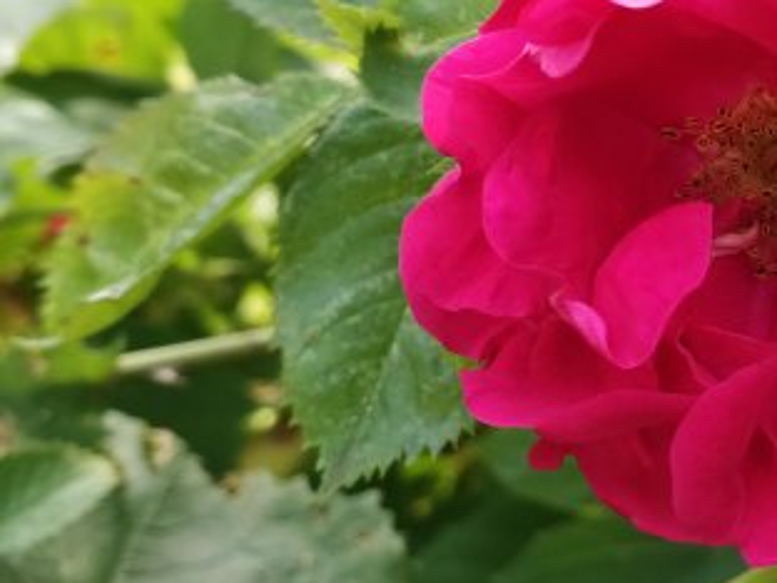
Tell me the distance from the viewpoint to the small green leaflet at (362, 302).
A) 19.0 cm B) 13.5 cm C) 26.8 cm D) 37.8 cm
C)
